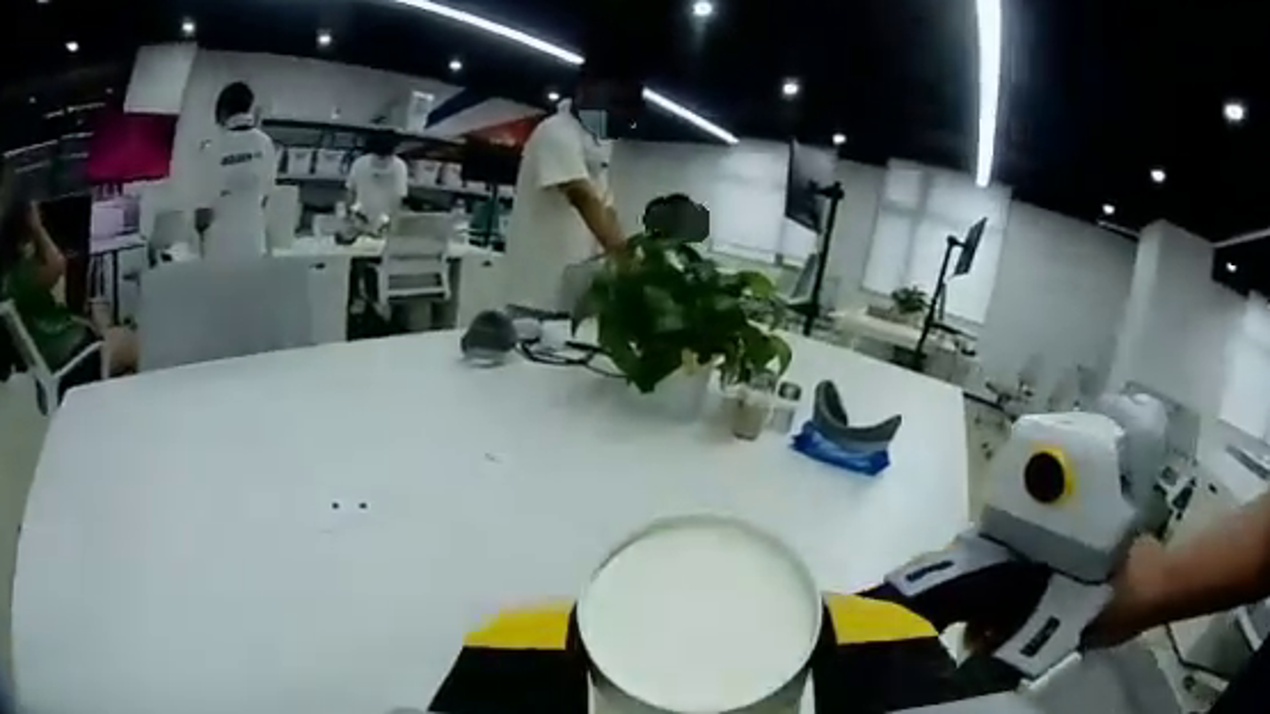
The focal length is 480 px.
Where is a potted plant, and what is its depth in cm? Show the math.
Location: (673, 316)
Edges: (665, 382), (712, 262)
Size in pixels = √((712 - 665)² + (382 - 262)²) = 129 px
True size ≈ 22.2 cm
Depth = focal length × true size / size in pixels = 480 × 22.2 / 129 = 82.6 cm
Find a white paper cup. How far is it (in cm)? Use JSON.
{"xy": [699, 614], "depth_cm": 9.1}
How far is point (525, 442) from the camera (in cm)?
67.4
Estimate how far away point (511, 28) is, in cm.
301.0
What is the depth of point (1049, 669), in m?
0.115
